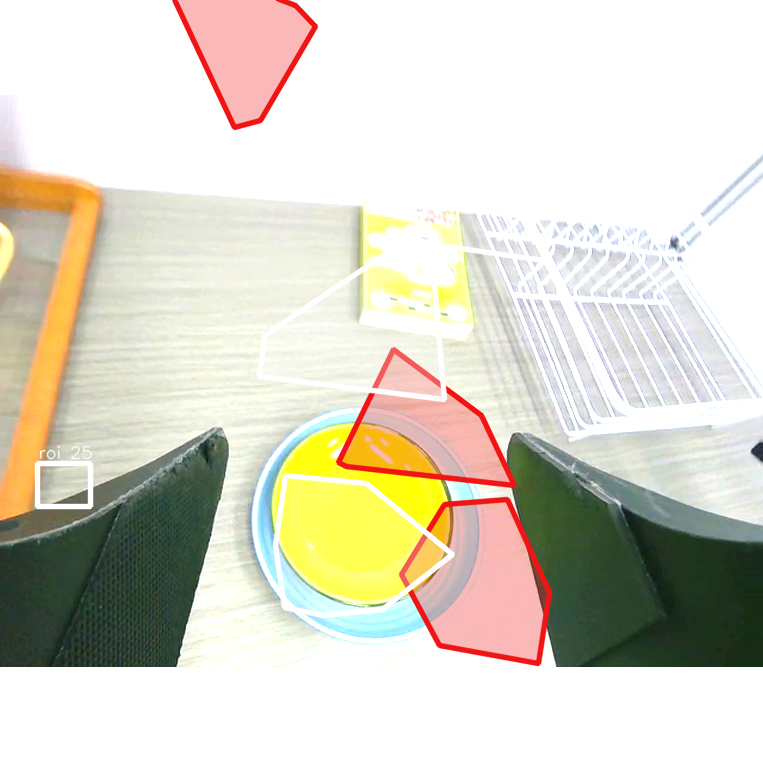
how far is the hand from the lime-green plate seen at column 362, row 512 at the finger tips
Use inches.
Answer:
10.6
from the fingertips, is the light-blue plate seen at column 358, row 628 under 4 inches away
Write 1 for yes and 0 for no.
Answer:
0
